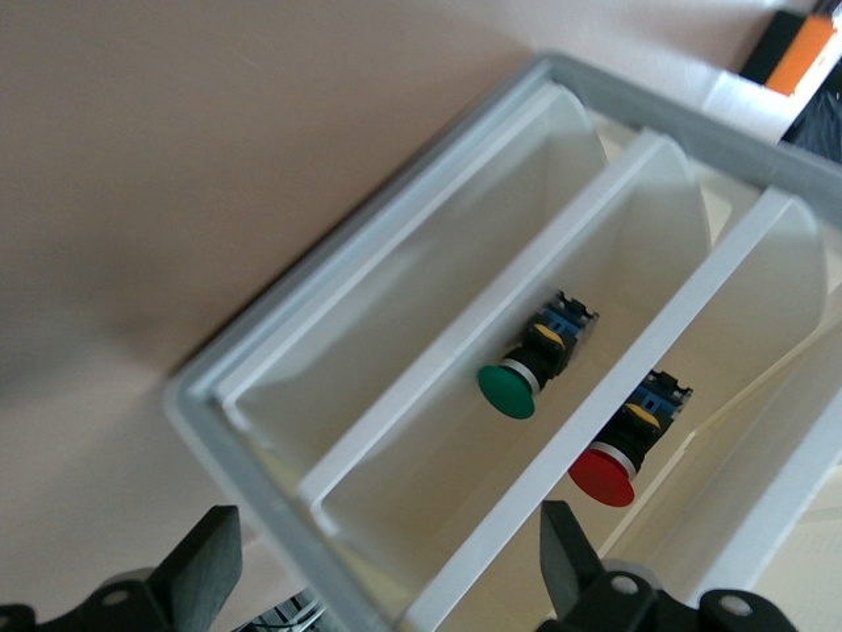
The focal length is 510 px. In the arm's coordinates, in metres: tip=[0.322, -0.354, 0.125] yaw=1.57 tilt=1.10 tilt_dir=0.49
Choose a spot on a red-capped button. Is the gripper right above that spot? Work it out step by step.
Red-capped button: pixel (619, 461)
Going straight down, the gripper lands at: (186, 280)
Error right in the image ~ 0.107 m
Error up in the image ~ -0.082 m
Image right, in the arm's axes = (cos(yaw), sin(yaw)) = (cos(1.57), sin(1.57)) = (0.001, 1.000)
Image up, in the arm's axes = (-sin(yaw), cos(yaw)) = (-1.000, 0.001)
Move = error right * image right + error up * image up = 0.107 * (0.001, 1.000) + (-0.082) * (-1.000, 0.001) = (0.082, 0.107) m
Target = tip + move = (0.322, -0.354) + (0.082, 0.107) = (0.404, -0.247) m
Length of the move = sqrt(0.082**2 + 0.107**2) = 0.135 m
Lined up (within 0.02 m)? 0.135 >= 0.02, so no
